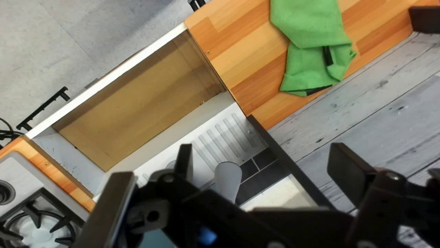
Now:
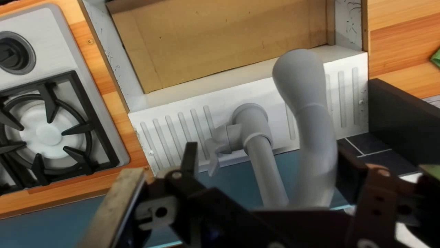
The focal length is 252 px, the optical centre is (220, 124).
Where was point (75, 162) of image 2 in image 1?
[67, 246]
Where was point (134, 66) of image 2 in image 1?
[89, 157]
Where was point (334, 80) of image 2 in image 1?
[223, 126]
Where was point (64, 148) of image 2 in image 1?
[56, 240]
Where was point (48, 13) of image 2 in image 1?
[12, 160]
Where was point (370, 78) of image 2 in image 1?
[246, 115]
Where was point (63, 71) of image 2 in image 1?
[35, 191]
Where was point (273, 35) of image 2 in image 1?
[179, 100]
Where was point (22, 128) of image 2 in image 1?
[22, 238]
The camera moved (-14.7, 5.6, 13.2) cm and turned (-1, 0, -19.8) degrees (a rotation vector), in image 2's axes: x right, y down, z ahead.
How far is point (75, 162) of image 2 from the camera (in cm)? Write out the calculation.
Same point in image 1: (67, 246)
Lens distortion: small
With the camera's turn undone = (67, 246) rotated by (1, 0, 19.8) degrees = (37, 182)
Disparity in x = 37 - 75 = -38 px
Pixels from centre = 37 - 220 = -183 px
Depth = (focal length * move right - pixels from centre * move ahead) / disparity = (252 * (-14.7) - (-183) * 13.2) / (-38) = (-3704.4 - (-2415.6)) / (-38) = -1288.8 / (-38) = 33.9 cm
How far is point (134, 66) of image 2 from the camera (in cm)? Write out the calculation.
Same point in image 1: (89, 157)
Lens distortion: small
With the camera's turn undone = (89, 157) rotated by (1, 0, 19.8) degrees = (86, 106)
Disparity in x = 86 - 134 = -48 px
Pixels from centre = 86 - 220 = -134 px
Depth = (focal length * move right - pixels from centre * move ahead) / disparity = (252 * (-14.7) - (-134) * 13.2) / (-48) = (-3704.4 - (-1768.8)) / (-48) = -1935.6 / (-48) = 40.3 cm
